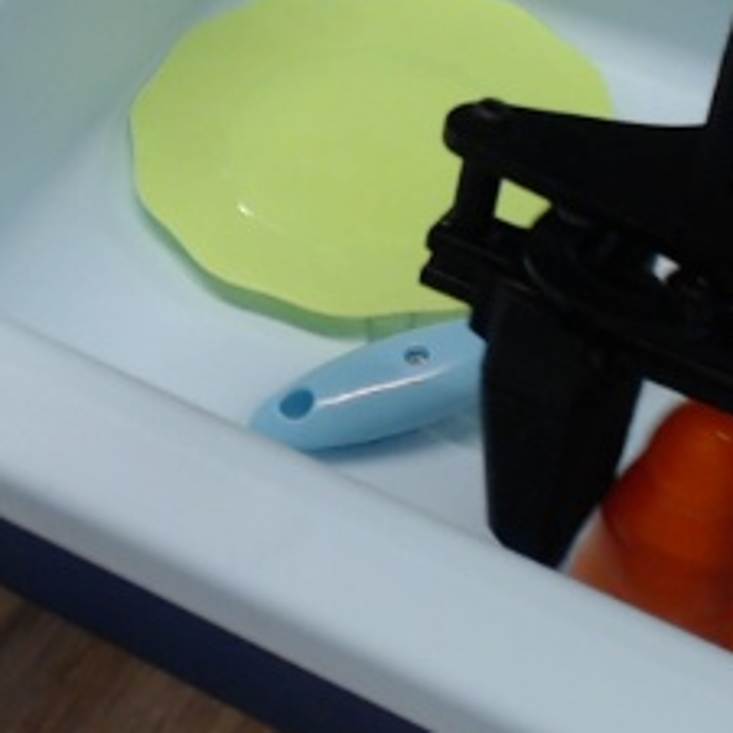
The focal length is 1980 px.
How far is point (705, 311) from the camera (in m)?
0.28
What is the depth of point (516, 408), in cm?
28.1
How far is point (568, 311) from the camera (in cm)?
26.9
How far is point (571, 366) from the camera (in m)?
0.27
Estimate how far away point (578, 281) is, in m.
0.27
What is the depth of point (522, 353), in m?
0.28
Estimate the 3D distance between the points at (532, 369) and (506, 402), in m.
0.008
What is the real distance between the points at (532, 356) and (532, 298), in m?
0.009
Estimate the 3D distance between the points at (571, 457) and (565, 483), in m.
0.005
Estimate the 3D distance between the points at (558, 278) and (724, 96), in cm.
4.0
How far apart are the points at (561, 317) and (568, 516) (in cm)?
4.4
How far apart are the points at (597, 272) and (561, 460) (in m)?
0.03
